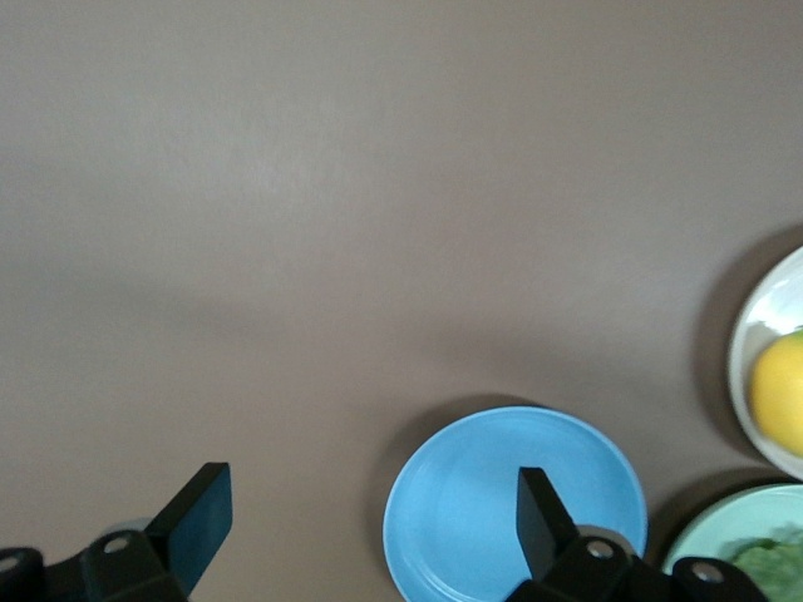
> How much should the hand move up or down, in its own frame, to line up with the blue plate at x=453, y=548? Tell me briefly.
Move the gripper 15.2 cm down.
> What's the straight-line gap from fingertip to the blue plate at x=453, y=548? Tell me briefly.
Around 26.5 cm to the blue plate at x=453, y=548.
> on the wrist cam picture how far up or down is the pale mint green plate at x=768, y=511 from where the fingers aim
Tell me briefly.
Estimate: 11.7 cm down.
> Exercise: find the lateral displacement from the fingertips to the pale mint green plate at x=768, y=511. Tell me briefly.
Should be 29.5 cm to the right.
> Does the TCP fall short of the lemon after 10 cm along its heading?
yes
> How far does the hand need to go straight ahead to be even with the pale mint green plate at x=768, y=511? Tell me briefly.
20.5 cm.
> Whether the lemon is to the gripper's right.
yes
